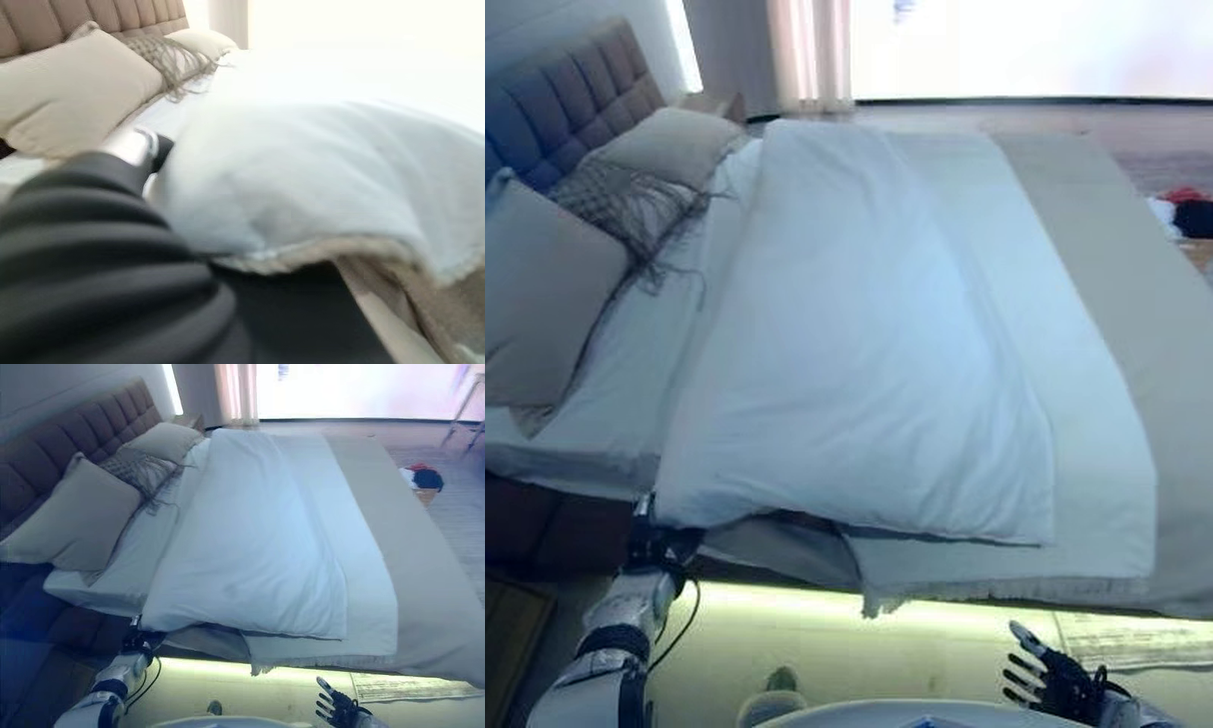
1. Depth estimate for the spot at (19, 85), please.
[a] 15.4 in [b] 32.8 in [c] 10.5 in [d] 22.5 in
d
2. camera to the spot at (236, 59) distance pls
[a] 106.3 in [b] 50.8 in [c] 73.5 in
b
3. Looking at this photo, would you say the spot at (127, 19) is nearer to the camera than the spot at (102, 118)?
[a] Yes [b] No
b
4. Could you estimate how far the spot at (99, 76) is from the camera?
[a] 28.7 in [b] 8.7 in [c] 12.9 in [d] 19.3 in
a
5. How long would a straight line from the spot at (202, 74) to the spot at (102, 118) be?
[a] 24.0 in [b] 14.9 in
a
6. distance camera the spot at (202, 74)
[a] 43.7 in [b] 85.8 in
a
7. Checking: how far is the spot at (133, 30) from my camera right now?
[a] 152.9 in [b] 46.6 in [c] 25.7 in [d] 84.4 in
b
